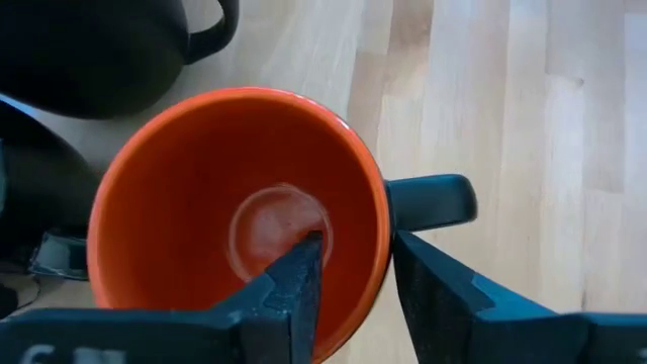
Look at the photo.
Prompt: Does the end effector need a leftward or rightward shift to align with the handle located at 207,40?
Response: Left

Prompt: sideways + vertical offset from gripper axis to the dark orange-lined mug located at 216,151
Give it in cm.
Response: Left 5.1 centimetres, up 2.6 centimetres

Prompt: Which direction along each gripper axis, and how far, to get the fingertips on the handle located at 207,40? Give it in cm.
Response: Left 7.9 centimetres, up 7.0 centimetres, forward 10.8 centimetres

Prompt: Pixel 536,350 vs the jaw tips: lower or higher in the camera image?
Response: Lower

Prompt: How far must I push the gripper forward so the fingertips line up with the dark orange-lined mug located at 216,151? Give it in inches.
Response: Approximately 0.9 inches

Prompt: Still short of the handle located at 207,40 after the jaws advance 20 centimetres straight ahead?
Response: No

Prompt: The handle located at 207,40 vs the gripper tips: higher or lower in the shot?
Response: Higher

